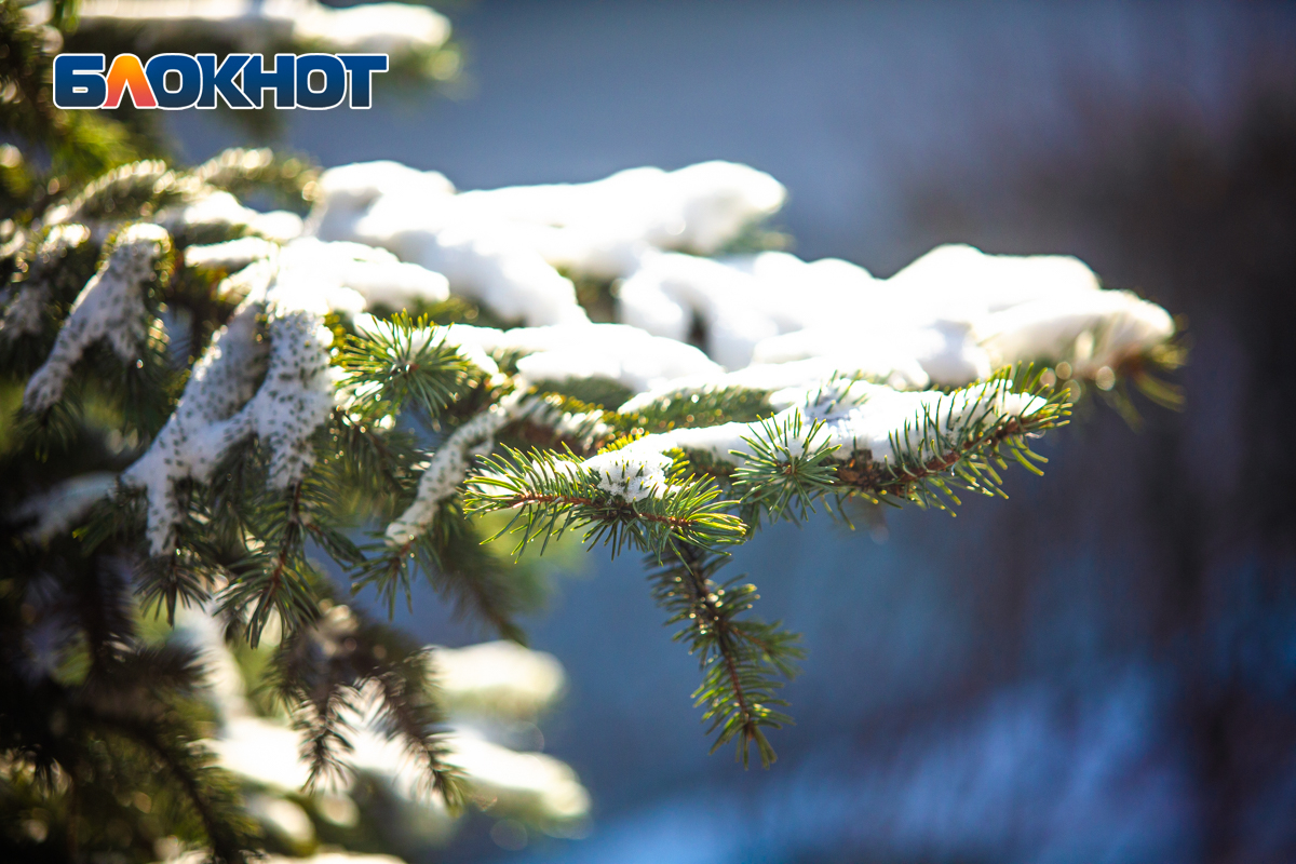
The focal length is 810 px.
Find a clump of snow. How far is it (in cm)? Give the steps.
Position in the image: (894, 312)
Opposite edges: (618, 300), (1171, 324)
Size in pixels = √((1171 - 618)² + (324 - 300)²) = 554 px
Actual size ≈ 25.1 cm
Depth = focal length × actual size / size in pixels = 810 × 25.1 / 554 = 36.7 cm
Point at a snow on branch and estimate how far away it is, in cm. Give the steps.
Position in the image: (106, 311)
Opposite edges: (32, 413), (164, 231)
Size in pixels = √((164 - 32)² + (413 - 231)²) = 225 px
Actual size ≈ 8.7 cm
Depth = focal length × actual size / size in pixels = 810 × 8.7 / 225 = 31.3 cm
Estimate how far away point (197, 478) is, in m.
0.29
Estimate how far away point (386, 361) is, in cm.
26.5
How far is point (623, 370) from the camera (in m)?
0.32
